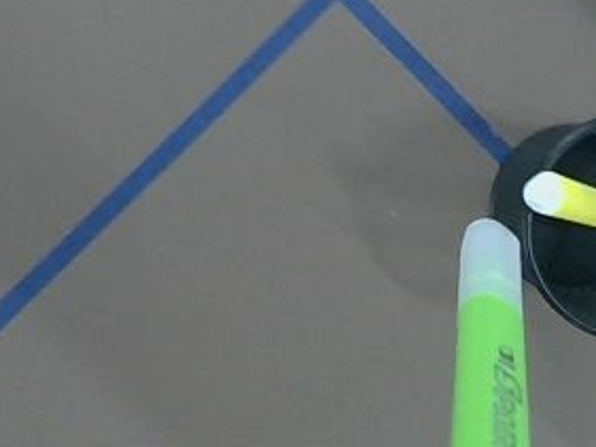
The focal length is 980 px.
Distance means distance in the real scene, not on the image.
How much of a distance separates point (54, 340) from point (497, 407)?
32.6 cm

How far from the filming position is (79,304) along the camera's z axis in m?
0.485

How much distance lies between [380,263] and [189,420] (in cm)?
11.8

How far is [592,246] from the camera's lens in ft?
1.541

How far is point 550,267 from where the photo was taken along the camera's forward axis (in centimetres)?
47.0

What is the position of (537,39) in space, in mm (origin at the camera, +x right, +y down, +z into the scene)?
(116, -89, 464)

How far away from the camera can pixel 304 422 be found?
0.487 metres

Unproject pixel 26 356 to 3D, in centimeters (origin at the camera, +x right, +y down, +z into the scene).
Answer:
(-12.6, 6.2, 48.8)

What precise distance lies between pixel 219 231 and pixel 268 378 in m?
0.074

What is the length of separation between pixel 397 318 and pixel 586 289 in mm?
93

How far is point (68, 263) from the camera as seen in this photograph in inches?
19.01

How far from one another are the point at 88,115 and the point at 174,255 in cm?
7.7

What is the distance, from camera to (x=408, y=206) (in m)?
0.474

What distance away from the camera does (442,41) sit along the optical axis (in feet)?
1.528

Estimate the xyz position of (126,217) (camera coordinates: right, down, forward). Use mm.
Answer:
(-80, -4, 480)

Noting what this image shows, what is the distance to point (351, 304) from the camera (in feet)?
1.576

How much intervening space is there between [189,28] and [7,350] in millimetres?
174

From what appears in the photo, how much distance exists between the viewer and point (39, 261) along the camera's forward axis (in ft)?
1.585
